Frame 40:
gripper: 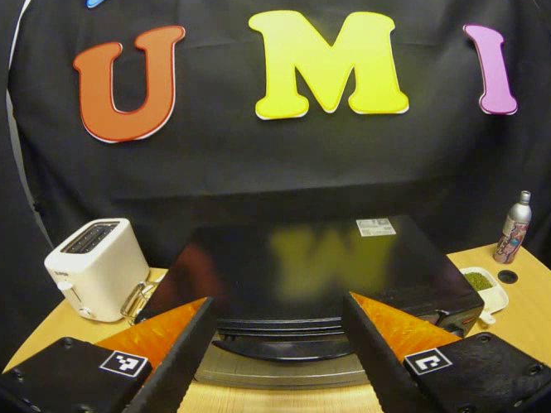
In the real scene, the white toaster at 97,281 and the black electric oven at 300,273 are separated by 32.6cm, point to point.
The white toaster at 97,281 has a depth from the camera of 33.9cm.
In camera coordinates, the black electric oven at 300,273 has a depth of 25.3cm.
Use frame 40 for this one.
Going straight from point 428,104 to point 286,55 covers 33.3cm.
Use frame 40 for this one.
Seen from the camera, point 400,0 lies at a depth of 39.9cm.
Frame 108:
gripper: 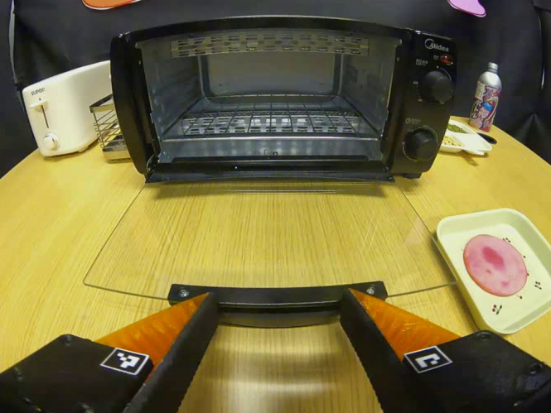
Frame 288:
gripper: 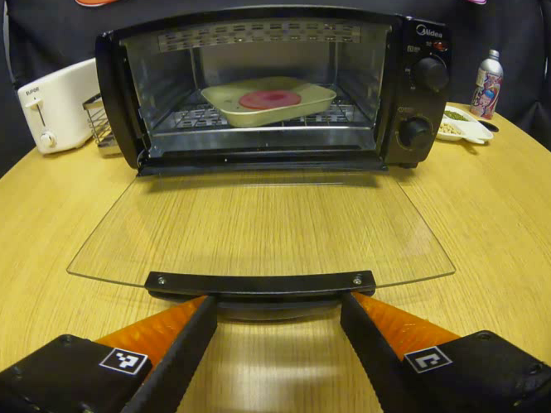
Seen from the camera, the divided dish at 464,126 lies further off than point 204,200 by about 8.1cm.
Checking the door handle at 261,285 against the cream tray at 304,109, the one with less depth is the door handle.
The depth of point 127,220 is 23.4cm.
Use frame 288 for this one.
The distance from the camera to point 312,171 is 28.4cm.
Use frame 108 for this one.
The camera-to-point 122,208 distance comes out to 25.2cm.
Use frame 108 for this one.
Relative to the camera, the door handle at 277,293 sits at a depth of 15.5cm.
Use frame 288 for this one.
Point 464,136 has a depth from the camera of 31.3cm.
